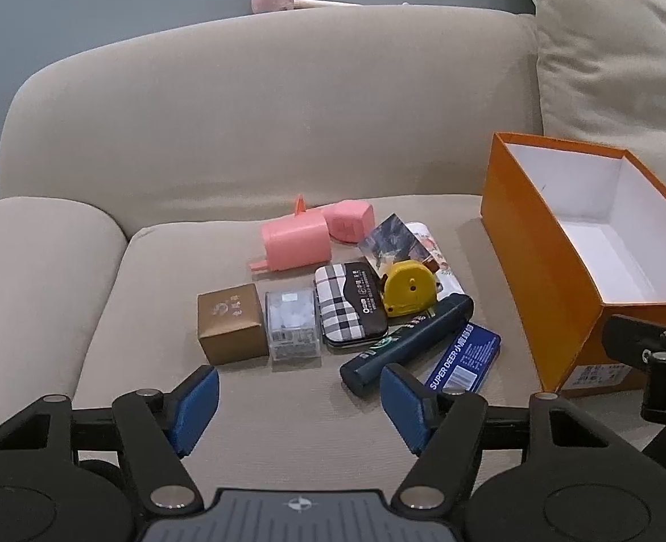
[request] depth from camera for the blue tin at (x=463, y=360)
A. 0.34 m B. 0.61 m C. 1.08 m D. 1.93 m
[reply] A
[request] How far from the camera would you say the beige sofa seat at (x=286, y=422) is?
A. 0.33 m B. 0.52 m
[reply] A
[request] Not the pixel distance, the real one: how far is the blue tin at (x=463, y=360) from the dark blue tube at (x=408, y=345)?
A. 0.13 m B. 0.08 m C. 0.03 m D. 0.05 m
[reply] D
[request] Please report the distance between the lens and the plaid case at (x=350, y=306).
A. 0.19 m B. 0.27 m C. 0.39 m D. 0.57 m
[reply] C
[request] How far away does the dark blue tube at (x=408, y=345) sit from the point where this was shot?
A. 0.16 m B. 0.34 m
[reply] B
